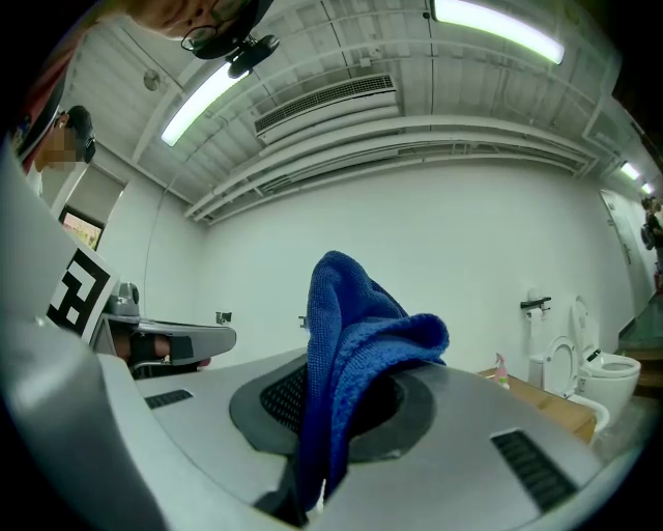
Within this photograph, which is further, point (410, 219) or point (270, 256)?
point (270, 256)

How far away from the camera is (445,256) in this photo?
3.615ft

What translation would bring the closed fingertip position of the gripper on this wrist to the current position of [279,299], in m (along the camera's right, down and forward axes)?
(-0.554, 0.262, 1.374)

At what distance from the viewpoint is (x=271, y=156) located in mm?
1379

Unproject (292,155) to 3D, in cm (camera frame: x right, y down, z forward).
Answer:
(-44.2, -115.3, 136.9)

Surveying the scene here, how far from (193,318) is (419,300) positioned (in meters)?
3.105

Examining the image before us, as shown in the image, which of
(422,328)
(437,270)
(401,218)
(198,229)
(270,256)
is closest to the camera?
(422,328)

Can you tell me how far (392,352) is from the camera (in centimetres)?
7.4

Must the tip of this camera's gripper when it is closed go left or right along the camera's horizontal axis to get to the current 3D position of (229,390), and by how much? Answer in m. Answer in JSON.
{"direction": "left", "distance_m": 0.036}

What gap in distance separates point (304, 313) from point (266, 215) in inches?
56.46

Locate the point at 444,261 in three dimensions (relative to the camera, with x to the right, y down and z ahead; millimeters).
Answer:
(866, -45, 1093)

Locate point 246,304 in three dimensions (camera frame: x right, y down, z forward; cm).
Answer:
(-101.9, 41.9, 160.8)

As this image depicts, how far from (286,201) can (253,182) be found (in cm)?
48.7

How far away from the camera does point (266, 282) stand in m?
1.594

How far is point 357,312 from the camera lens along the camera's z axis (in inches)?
3.91

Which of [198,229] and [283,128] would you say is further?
[198,229]

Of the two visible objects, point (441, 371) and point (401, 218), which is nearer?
point (441, 371)

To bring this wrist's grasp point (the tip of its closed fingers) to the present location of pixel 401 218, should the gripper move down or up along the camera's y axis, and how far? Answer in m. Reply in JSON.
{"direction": "up", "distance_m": 0.501}

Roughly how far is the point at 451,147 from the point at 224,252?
3283 millimetres

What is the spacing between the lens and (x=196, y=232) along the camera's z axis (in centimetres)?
229.3

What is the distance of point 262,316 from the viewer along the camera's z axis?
148.4 centimetres

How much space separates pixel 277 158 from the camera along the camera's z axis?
138.4cm

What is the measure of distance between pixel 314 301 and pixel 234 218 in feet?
9.330

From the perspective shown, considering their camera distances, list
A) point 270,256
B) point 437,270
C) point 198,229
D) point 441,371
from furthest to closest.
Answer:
point 198,229
point 270,256
point 437,270
point 441,371

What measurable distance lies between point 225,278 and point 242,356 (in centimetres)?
106.1

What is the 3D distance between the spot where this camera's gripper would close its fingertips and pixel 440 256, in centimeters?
132.7

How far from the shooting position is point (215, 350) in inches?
4.98
